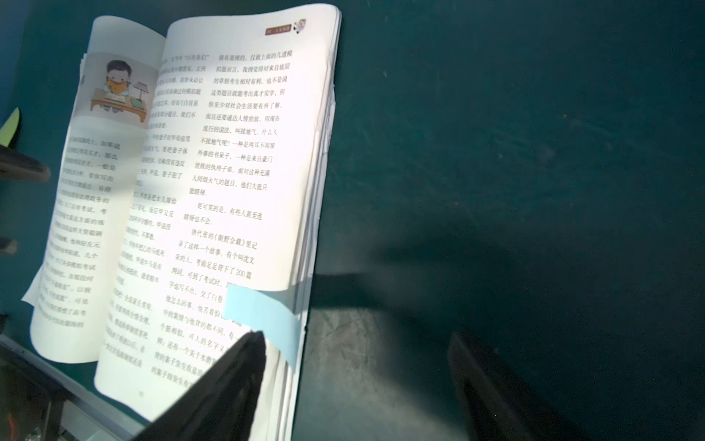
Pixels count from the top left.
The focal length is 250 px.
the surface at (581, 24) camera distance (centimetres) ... 11.4
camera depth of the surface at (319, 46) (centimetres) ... 16.3
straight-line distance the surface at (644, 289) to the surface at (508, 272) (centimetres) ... 4.5
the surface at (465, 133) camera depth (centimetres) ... 12.7
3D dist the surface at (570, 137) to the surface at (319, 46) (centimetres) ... 14.8
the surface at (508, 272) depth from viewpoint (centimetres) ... 11.3
